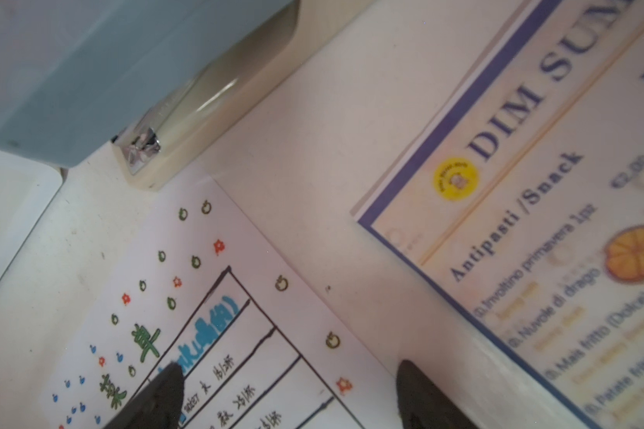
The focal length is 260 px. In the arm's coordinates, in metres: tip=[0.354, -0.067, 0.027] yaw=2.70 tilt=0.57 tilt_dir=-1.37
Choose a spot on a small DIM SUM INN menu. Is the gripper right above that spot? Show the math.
Small DIM SUM INN menu: at (524, 205)
Where the gripper would land: (306, 356)
Error right in the picture ~ 0.072 m
Error up in the picture ~ 0.058 m
Picture right, in the arm's axes = (cos(yaw), sin(yaw)) = (cos(2.70), sin(2.70)) = (-0.904, 0.427)
Picture up, in the arm's axes = (-sin(yaw), cos(yaw)) = (-0.427, -0.904)
Move = error right * picture right + error up * picture up = 0.072 * (-0.904, 0.427) + 0.058 * (-0.427, -0.904) = (-0.090, -0.022) m
New position = tip + move = (0.354, -0.067) + (-0.090, -0.022) = (0.264, -0.089) m
Distance to move = sqrt((-0.090)**2 + (-0.022)**2) = 0.093 m
Lined up (within 0.02 m)? 0.093 >= 0.02, so no
